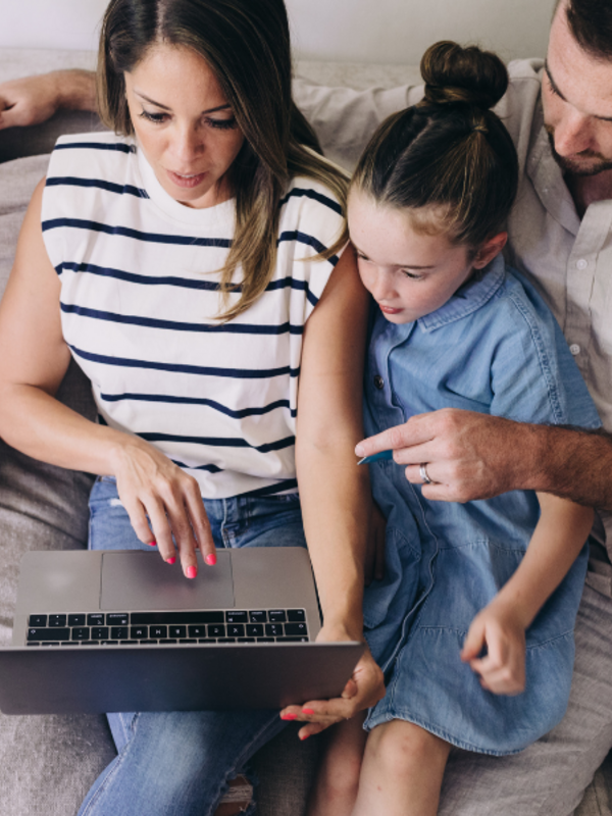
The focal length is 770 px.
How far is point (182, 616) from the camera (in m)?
1.04
